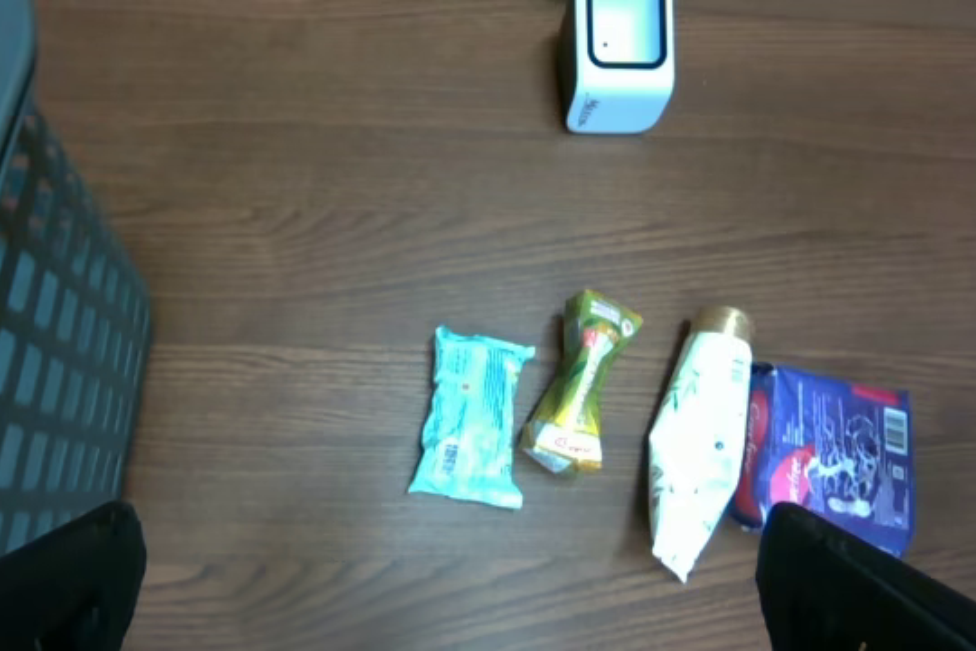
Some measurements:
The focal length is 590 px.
Query: Along the approach vector, what's the offset from the TCP to the teal packet at column 469, row 442? Report lengths in cm.
Result: 28.2
Query: how far left or right do the fingers have to go to be in line with the green packet at column 602, row 324
Report lengths in cm. Positive means right.
Result: +11.9
Query: How much left-right adjustment before the fingers are lined up with the teal packet at column 469, row 442? Report lengths in cm. Positive means right.
Result: +2.1
Query: How far away from the fingertips is the basket at column 8, row 304? Report lengths in cm.
Result: 23.7
